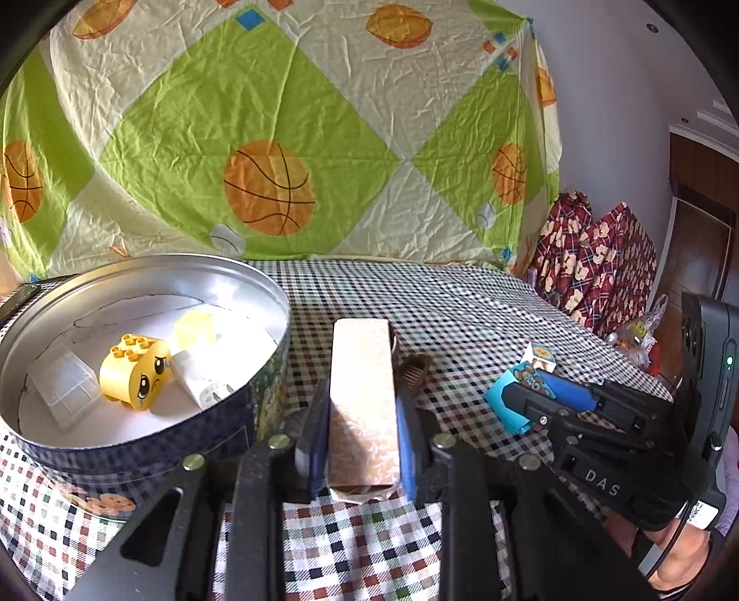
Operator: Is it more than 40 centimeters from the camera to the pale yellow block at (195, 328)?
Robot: no
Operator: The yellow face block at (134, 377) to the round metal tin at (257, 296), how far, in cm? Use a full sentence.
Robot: Measured in 3D, the distance from the yellow face block at (134, 377) to the round metal tin at (257, 296) is 14.6 centimeters.
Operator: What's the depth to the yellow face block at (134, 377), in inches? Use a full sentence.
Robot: Relative to the camera, the yellow face block at (134, 377) sits at a depth of 5.5 inches.
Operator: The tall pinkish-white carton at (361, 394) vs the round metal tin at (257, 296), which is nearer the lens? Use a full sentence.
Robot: Comparing the tall pinkish-white carton at (361, 394) with the round metal tin at (257, 296), the nearer to the camera is the tall pinkish-white carton.
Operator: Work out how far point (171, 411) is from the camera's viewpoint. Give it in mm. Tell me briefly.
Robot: The distance between the lens and point (171, 411) is 161 millimeters.
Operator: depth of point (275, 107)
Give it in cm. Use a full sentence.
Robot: In this image, the depth of point (275, 107) is roughly 33.6 centimeters.
